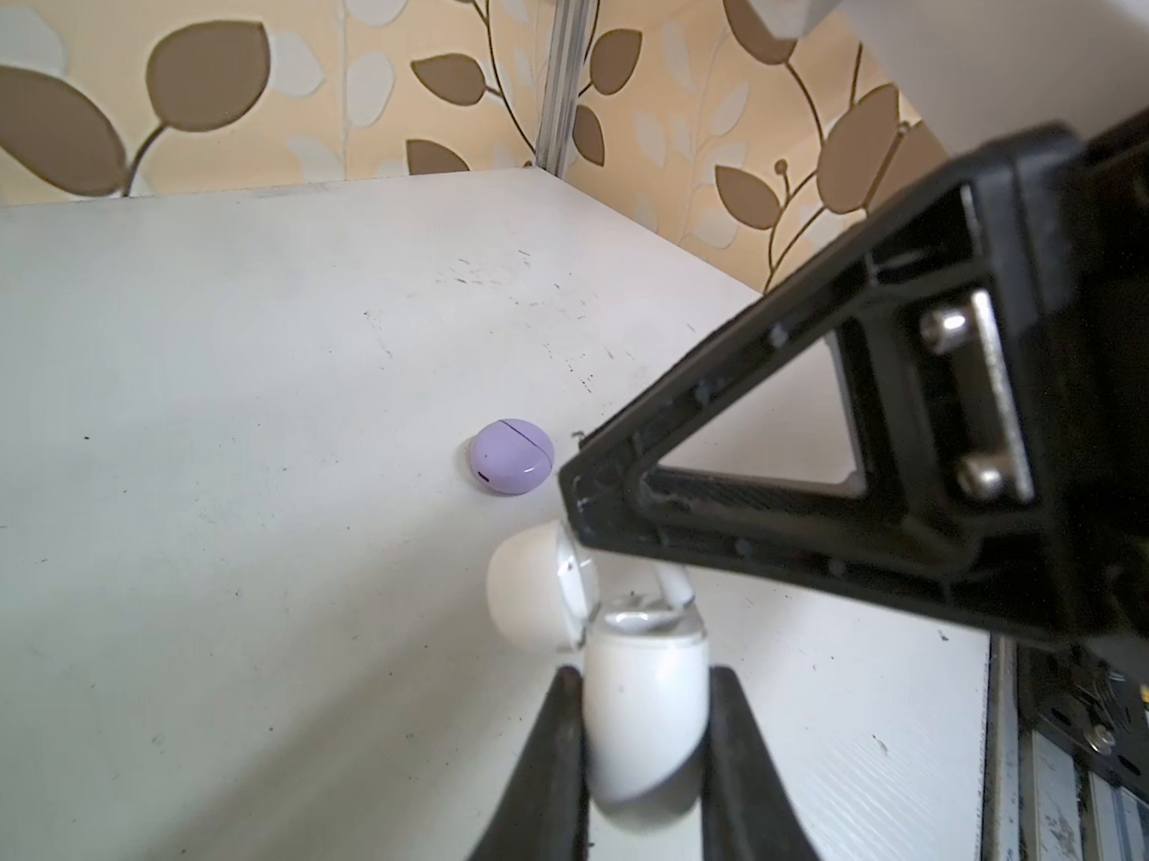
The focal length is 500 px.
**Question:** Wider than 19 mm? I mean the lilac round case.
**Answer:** Yes.

